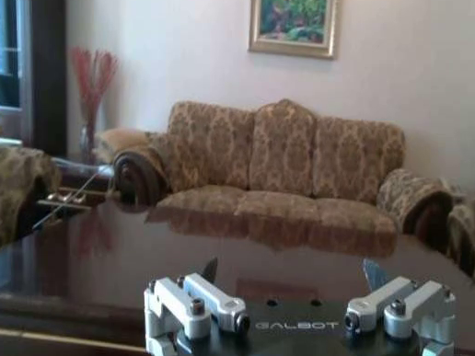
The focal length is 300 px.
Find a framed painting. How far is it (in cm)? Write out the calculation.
Position in the image: (294, 4)
Opposite edges: (251, 3), (336, 9)
Span in the image = √((336 - 251)² + (9 - 3)²) = 85 px
Actual span ≈ 76.2 cm
Distance from the camera = focal length · actual span / span in the image = 300 · 76.2 / 85 = 268.9 cm
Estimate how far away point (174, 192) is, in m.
2.09
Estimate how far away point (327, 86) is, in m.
2.75
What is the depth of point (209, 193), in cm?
212.3
